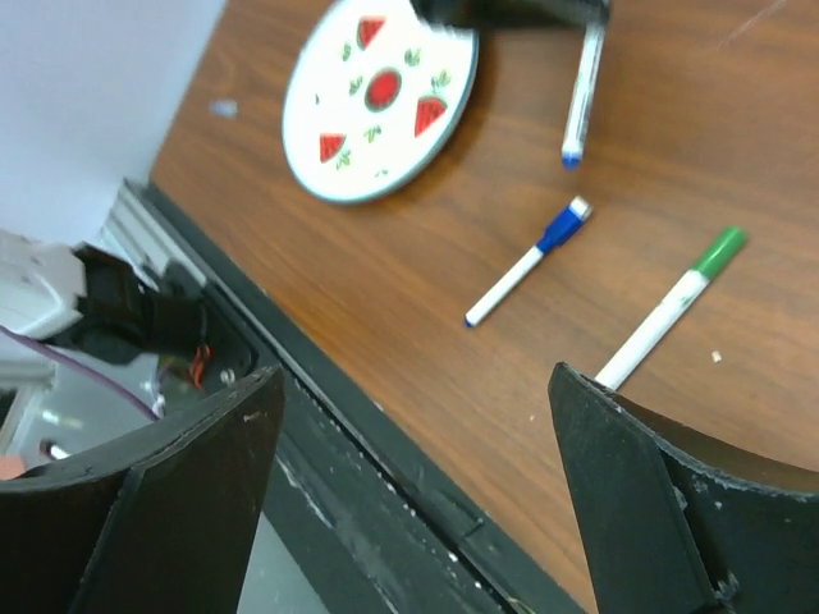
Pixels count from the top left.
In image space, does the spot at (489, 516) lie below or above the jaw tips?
The spot at (489, 516) appears below the jaw tips in the photo.
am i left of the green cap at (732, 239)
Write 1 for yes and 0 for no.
1
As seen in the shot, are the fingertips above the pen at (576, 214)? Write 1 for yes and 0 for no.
0.
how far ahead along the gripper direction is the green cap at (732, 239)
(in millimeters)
121 millimeters in the pointing direction.
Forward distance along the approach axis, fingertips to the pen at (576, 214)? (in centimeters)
Estimated 16.7 centimeters.
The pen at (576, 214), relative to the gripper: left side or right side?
From what I can see, right.
